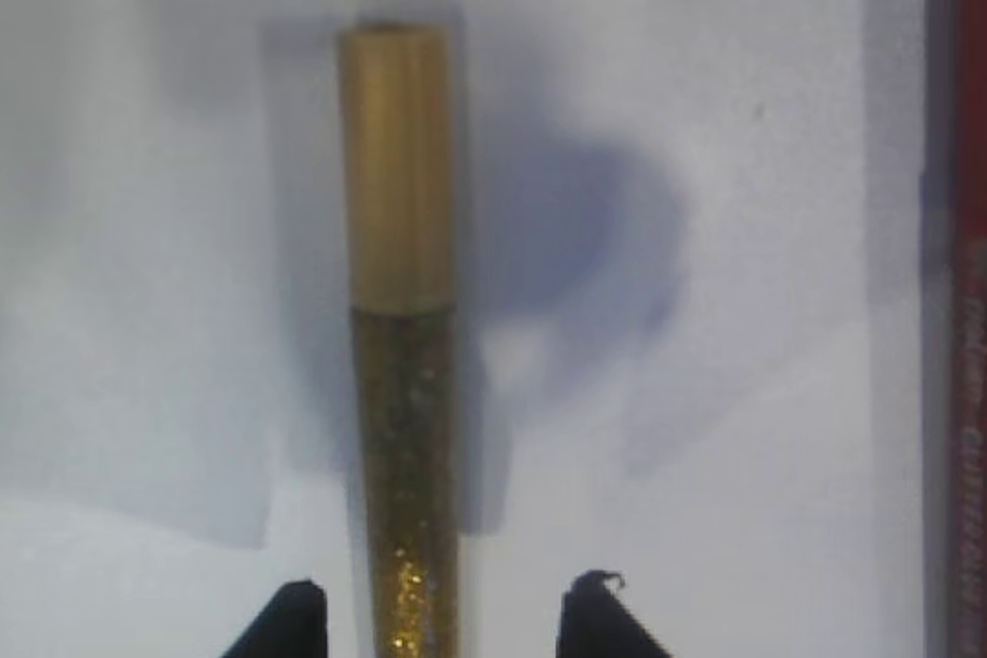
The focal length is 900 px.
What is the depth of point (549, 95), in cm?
11.3
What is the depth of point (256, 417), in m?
0.133
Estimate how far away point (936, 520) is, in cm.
14.9
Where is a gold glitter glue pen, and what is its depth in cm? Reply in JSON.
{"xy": [393, 64], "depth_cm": 10.3}
